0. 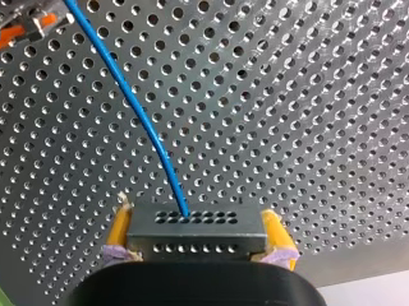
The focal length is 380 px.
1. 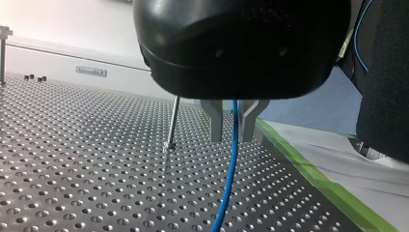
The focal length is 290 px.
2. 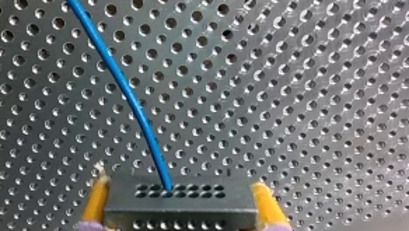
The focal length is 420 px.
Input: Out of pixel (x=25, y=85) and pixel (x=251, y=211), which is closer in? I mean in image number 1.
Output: pixel (x=251, y=211)
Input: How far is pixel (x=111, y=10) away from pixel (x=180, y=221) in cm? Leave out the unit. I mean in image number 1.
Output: 136.7
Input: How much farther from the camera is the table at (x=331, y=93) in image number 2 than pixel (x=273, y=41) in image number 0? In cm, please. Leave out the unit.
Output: 5.2
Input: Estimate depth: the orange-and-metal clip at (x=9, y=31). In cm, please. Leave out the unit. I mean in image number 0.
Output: 14.2
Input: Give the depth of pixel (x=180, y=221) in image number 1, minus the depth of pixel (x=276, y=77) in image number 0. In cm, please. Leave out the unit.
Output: -8.6
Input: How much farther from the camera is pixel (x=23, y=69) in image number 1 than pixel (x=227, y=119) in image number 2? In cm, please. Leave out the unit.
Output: 79.1
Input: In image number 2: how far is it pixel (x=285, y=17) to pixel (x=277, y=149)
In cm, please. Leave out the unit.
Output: 12.2
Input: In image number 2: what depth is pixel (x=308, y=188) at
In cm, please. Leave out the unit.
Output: 41.9
